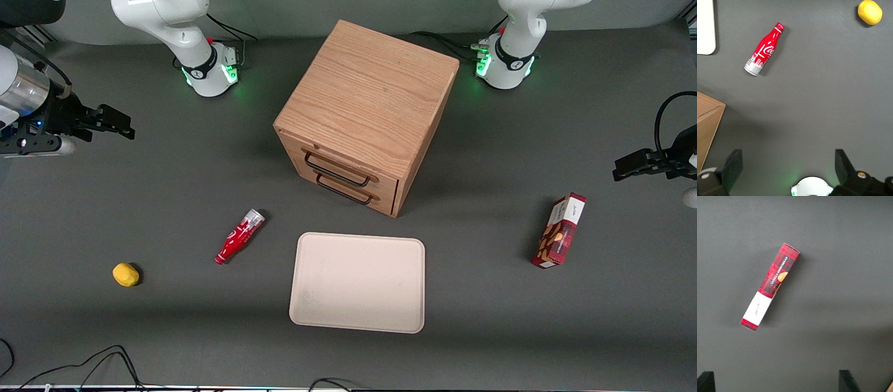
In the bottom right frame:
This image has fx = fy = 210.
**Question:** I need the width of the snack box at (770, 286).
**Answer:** approximately 3.7 centimeters

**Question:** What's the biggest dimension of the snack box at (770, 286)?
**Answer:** approximately 21.0 centimeters

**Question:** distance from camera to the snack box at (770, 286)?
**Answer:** approximately 47.0 centimeters

